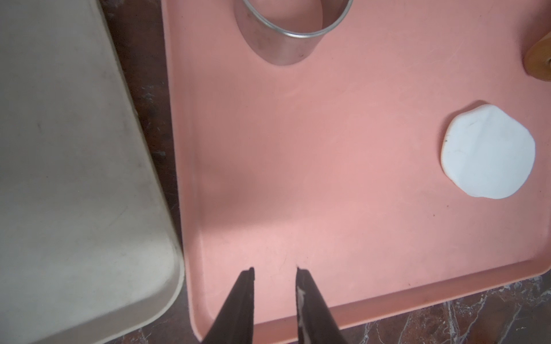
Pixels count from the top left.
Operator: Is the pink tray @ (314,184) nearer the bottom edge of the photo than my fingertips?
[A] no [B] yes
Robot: A
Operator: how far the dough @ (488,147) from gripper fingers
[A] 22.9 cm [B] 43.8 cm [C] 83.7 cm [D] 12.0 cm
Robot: A
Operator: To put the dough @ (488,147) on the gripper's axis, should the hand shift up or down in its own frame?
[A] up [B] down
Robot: A
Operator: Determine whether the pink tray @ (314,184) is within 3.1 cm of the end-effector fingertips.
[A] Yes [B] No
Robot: B
